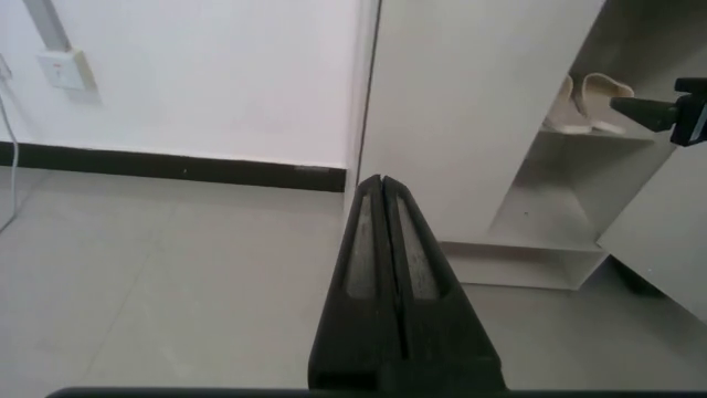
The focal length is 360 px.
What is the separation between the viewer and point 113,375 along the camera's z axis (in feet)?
2.055

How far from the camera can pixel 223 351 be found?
675mm

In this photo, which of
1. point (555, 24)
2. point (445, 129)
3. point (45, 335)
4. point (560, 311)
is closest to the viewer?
point (555, 24)

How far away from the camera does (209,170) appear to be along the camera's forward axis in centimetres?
94.5

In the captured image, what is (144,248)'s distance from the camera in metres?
0.815

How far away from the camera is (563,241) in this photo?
2.448 ft

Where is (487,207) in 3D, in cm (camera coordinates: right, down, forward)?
(25.7, 0.3, 66.9)

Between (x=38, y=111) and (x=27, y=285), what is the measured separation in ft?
1.358

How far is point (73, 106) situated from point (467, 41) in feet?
2.916

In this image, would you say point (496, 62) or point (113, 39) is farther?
point (113, 39)

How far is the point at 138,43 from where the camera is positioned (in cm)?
74.7

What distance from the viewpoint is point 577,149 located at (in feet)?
2.758

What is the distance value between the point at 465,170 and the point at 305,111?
421mm

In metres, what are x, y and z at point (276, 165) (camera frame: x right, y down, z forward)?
(-0.193, -0.106, 0.940)

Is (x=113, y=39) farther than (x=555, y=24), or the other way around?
(x=113, y=39)

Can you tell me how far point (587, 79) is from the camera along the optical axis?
27.34 inches

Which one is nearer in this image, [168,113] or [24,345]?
[24,345]

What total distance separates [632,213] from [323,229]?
647 millimetres

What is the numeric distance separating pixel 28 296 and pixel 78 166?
0.365m

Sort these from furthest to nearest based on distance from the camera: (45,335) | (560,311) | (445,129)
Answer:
(560,311)
(45,335)
(445,129)

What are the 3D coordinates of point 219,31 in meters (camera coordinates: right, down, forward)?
(-0.270, -0.360, 0.733)

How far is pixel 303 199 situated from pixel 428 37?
588 millimetres

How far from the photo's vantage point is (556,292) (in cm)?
84.8
